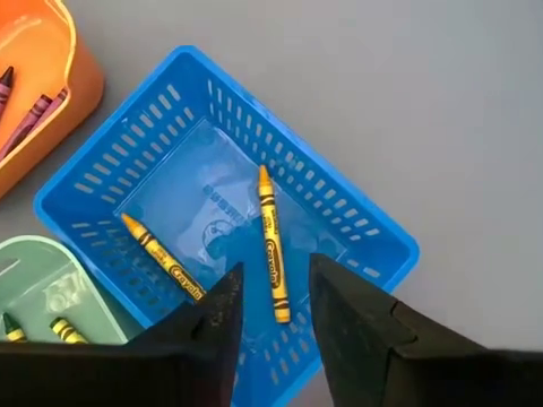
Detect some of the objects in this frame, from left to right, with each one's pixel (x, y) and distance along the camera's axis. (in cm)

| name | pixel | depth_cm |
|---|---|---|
| yellow crayon | [60, 326] | 22.0 |
| yellow crayon | [137, 230] | 21.9 |
| blue plastic basket | [181, 156] | 22.9 |
| yellow crayon | [273, 248] | 21.3 |

